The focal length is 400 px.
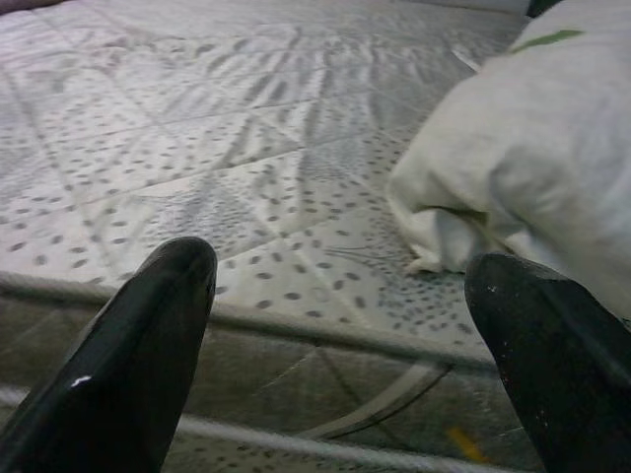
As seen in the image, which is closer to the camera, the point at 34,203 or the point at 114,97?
the point at 34,203

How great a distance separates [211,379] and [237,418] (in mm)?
30

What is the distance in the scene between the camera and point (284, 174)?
337 mm

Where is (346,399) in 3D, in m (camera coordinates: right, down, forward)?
(0.016, 0.088, 0.217)

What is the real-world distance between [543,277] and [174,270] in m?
0.072

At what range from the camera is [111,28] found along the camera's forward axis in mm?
636

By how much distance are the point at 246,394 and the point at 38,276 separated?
0.135 metres

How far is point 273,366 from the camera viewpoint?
0.708ft

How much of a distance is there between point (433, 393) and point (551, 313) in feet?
0.538

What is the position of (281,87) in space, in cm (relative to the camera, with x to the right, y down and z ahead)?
(-4.6, -18.9, 50.6)

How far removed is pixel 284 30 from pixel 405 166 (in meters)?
0.609

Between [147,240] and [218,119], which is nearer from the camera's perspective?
[147,240]

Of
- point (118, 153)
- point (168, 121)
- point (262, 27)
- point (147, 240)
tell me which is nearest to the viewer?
point (147, 240)

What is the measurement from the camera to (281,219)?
289mm

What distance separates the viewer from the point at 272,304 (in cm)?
22.7

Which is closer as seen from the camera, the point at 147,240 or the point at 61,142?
the point at 147,240

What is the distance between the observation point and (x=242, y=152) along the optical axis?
0.359 meters

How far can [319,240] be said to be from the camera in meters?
0.275

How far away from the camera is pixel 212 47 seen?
0.610m

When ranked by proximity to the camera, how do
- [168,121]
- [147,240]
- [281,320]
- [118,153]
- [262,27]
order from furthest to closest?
[262,27] → [168,121] → [118,153] → [147,240] → [281,320]

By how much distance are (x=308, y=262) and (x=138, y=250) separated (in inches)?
4.14

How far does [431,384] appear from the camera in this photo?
8.42 inches

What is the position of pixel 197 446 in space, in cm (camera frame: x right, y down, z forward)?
(-7.6, 13.3, 25.2)
